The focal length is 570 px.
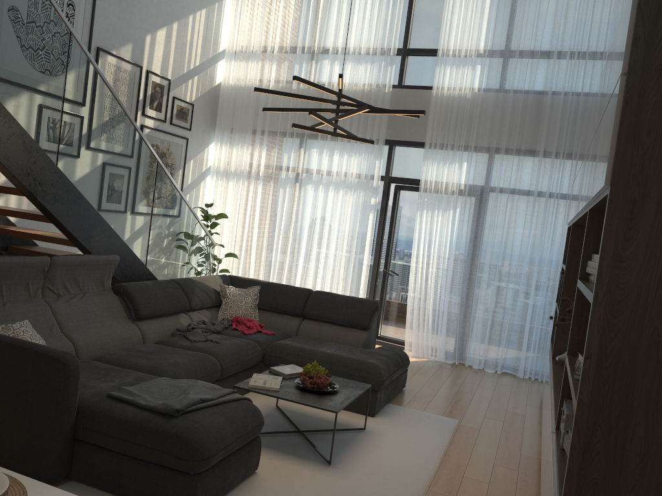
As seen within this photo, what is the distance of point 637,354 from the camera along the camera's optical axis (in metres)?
1.94

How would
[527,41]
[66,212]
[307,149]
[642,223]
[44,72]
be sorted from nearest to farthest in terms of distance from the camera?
[642,223] < [44,72] < [66,212] < [527,41] < [307,149]

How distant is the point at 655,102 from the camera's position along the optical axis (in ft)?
6.30

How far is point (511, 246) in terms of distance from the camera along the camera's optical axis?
20.4 ft

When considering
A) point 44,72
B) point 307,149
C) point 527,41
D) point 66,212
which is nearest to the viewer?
point 44,72

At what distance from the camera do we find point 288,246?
7295 millimetres

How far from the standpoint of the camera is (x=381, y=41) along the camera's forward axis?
6.75 meters

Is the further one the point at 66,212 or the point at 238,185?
the point at 238,185

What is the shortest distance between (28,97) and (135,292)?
154cm

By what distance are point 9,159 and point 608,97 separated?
3313mm

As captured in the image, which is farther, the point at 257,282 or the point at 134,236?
the point at 257,282

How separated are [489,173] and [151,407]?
465 centimetres

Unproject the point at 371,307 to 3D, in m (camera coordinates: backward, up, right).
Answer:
(-5.17, -0.53, 0.36)

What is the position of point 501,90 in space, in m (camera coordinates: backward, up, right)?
(-6.24, 1.71, 1.85)

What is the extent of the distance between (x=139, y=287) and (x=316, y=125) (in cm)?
185

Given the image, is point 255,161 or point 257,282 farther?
point 255,161

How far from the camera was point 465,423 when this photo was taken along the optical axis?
449 centimetres

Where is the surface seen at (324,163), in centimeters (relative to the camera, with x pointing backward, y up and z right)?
(-697, 103, -7)

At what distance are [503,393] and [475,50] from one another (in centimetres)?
367

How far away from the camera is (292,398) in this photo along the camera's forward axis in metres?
3.49

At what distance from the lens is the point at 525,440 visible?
4283 mm

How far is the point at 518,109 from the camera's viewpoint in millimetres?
6194

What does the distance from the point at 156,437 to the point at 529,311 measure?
457 cm
